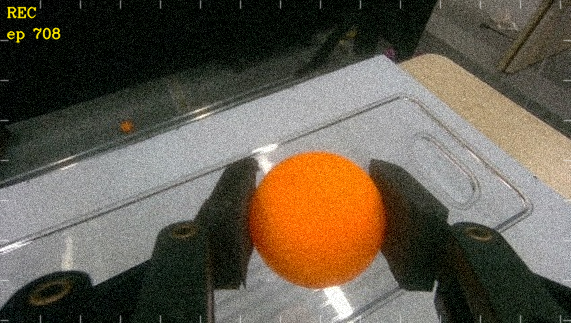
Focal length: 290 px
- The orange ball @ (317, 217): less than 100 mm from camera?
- yes
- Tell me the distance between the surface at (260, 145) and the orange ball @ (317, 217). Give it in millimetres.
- about 200 mm
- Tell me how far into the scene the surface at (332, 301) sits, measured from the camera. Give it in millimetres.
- about 186 mm
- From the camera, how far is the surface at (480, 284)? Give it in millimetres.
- about 50 mm
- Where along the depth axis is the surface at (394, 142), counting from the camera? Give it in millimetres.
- about 267 mm
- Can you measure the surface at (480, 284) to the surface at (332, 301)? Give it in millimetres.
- about 152 mm
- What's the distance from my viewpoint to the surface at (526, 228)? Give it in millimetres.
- about 219 mm
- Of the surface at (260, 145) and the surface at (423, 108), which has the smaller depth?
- the surface at (423, 108)
